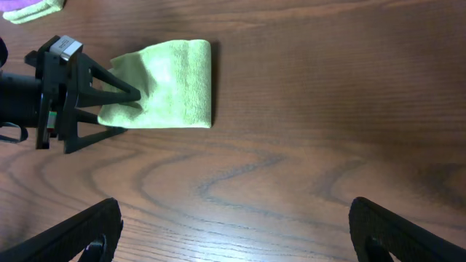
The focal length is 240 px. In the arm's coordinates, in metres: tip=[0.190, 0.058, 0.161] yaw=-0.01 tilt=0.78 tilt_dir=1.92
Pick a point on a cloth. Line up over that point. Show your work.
Cloth: pixel (167, 70)
Where the gripper would land: (283, 207)
Offset right in the image ≈ -0.129 m
Offset up in the image ≈ 0.163 m
Image right, in the arm's axes = (cos(yaw), sin(yaw)) = (cos(-0.01), sin(-0.01)) = (1.000, -0.010)
Image up, in the arm's axes = (-sin(yaw), cos(yaw)) = (0.010, 1.000)
Move = offset right * image right + offset up * image up = -0.129 * (1.000, -0.010) + 0.163 * (0.010, 1.000) = (-0.127, 0.164) m
Target = tip + move = (0.190, 0.058) + (-0.127, 0.164) = (0.063, 0.222) m
Distance to move = sqrt((-0.127)^2 + 0.164^2) = 0.207 m
Already lined up (within 0.02 m)? 0.207 >= 0.02, so no
